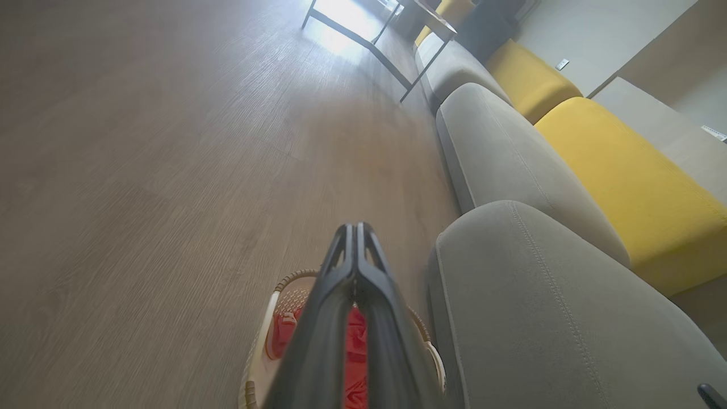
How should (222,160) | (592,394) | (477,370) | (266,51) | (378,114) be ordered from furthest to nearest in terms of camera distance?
(378,114), (266,51), (222,160), (477,370), (592,394)

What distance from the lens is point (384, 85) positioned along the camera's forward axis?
5.827 ft

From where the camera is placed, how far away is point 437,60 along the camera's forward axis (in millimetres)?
2153

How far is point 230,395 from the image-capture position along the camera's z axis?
421 millimetres

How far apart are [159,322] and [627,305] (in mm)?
873

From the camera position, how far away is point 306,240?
69.2 cm

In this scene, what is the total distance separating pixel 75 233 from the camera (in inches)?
17.62

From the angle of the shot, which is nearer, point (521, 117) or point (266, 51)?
point (266, 51)

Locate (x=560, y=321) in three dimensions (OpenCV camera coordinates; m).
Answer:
(0.332, 0.212, 0.448)

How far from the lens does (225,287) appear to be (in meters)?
0.522

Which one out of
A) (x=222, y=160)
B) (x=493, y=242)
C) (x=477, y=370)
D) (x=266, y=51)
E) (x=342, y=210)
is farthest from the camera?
(x=266, y=51)

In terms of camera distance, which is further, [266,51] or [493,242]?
[266,51]

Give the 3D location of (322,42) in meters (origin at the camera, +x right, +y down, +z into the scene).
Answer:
(-0.235, -0.927, 1.678)

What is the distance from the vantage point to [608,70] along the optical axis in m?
1.950

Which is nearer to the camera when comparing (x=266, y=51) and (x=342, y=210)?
(x=342, y=210)

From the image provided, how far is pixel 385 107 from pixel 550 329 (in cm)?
131.7

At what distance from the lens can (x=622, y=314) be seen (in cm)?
49.9

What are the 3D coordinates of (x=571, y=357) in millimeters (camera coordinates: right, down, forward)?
(326, 253, 412)

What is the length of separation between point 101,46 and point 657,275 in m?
2.109

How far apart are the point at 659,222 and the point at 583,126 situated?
0.698 m

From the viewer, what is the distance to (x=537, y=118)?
1.935 metres

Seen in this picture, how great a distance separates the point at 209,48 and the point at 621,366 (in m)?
1.398

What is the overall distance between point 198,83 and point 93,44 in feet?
0.896
